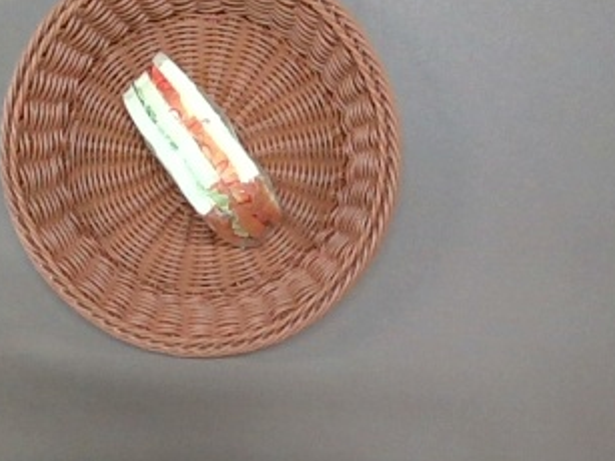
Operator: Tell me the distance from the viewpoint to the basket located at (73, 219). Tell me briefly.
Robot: Close to 0.610m.
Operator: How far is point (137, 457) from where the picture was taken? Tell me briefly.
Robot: 0.647m from the camera.
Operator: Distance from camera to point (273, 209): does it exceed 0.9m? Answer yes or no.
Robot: No
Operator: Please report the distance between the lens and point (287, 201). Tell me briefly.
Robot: Looks like 0.626m.
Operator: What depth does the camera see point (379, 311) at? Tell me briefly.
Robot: Estimated at 0.649m.
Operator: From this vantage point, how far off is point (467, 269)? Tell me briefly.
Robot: Somewhere near 0.651m.
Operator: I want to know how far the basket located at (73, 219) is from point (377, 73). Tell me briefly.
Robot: Roughly 0.258m.
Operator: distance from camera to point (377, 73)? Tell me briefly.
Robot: It's about 0.576m away.
